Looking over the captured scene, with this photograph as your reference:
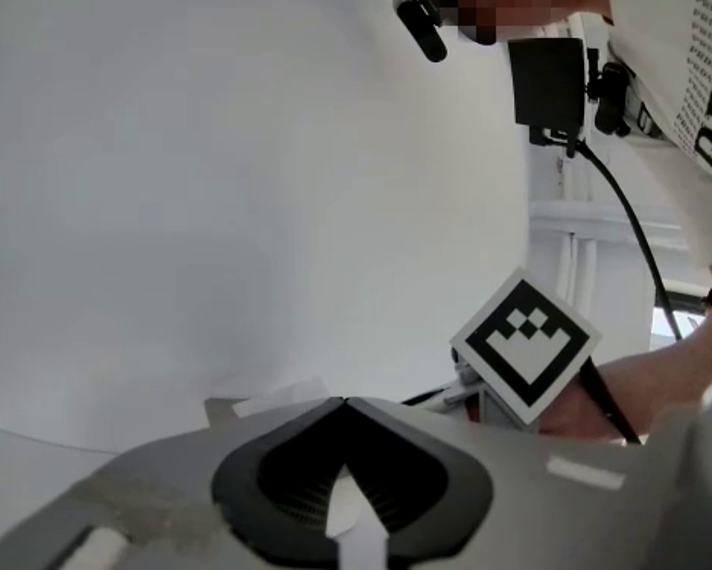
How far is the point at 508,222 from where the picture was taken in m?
0.861

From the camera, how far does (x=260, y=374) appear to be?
0.231 meters

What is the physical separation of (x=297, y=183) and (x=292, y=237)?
0.197ft

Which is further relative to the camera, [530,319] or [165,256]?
[165,256]

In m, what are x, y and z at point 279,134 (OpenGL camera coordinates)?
(-0.078, 0.156, -0.202)

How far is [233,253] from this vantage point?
0.194 m

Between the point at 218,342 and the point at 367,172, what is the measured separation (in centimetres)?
27.6

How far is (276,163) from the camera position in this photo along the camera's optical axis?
207 mm

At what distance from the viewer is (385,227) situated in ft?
1.098

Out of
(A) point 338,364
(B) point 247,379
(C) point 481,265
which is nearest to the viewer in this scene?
(B) point 247,379

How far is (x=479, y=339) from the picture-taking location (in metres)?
0.133

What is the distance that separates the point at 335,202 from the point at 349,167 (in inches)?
2.07

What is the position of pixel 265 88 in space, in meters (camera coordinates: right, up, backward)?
(-0.090, 0.203, -0.180)

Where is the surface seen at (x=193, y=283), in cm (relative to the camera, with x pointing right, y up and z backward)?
(-14.1, 0.0, -17.3)

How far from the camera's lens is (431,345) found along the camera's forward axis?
0.500 m

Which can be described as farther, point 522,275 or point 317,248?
point 317,248

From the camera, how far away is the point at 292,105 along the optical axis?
0.671ft

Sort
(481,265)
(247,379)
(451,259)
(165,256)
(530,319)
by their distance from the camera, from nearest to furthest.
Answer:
(530,319), (165,256), (247,379), (451,259), (481,265)

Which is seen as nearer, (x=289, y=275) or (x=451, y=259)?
(x=289, y=275)

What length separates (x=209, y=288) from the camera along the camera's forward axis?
0.183m

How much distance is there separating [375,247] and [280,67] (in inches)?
10.07

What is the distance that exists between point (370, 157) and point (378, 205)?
2.75 inches

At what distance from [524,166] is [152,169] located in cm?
156.3
